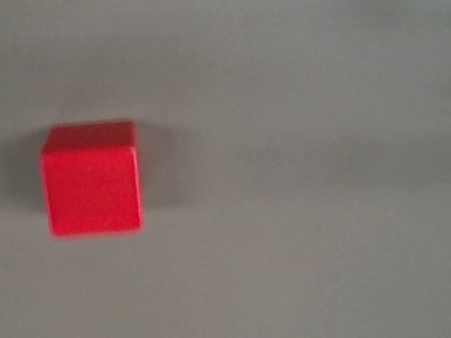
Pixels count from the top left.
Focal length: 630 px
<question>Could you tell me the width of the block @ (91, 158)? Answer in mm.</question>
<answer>Around 48 mm.</answer>
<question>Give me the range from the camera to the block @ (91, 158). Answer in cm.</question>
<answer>Around 32.0 cm.</answer>
